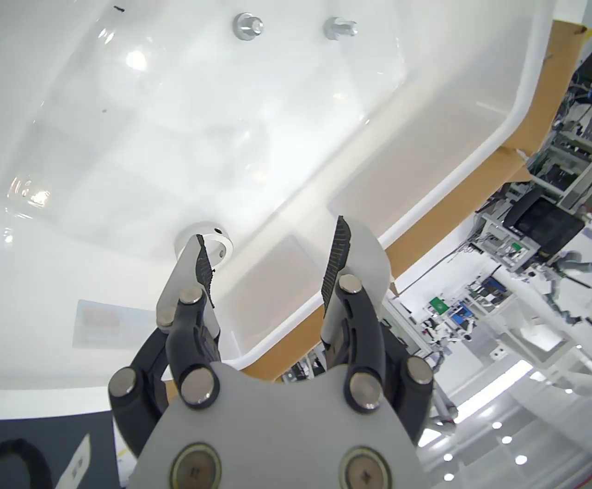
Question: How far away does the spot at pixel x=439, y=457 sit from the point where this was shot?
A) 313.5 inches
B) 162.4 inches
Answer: B

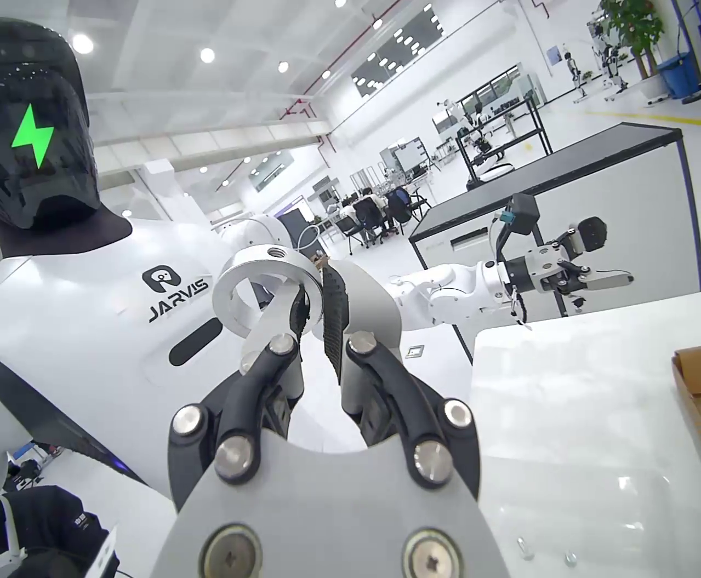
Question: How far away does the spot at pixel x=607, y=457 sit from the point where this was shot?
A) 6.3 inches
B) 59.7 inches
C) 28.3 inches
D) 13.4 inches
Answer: D

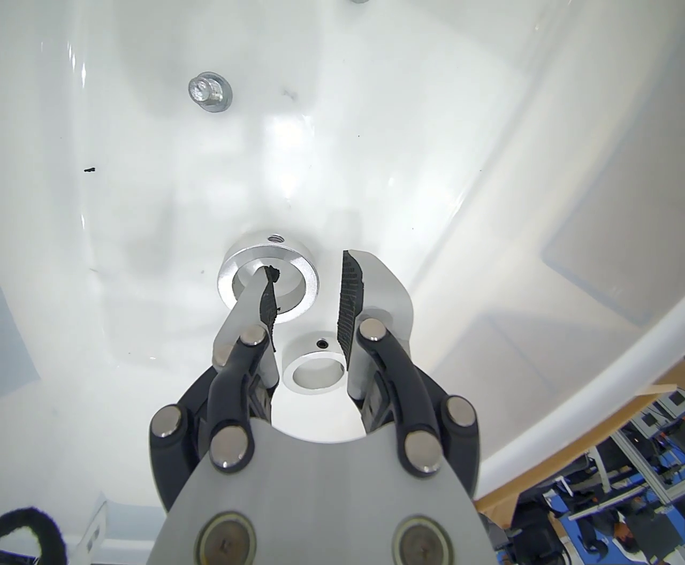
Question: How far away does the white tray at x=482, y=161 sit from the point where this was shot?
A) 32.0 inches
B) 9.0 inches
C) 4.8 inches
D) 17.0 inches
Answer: C

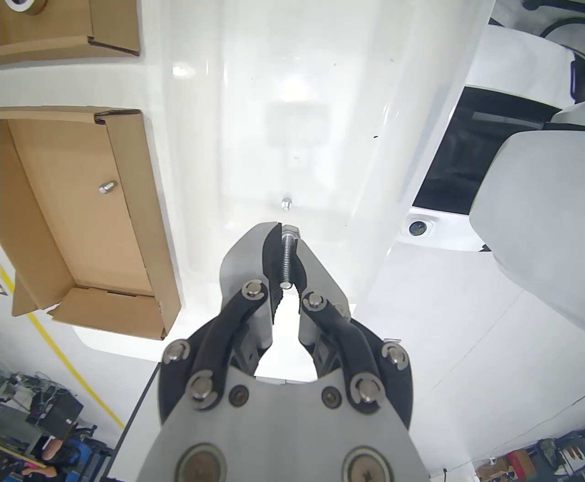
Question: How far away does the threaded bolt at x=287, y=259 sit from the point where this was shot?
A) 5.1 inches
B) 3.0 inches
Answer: A

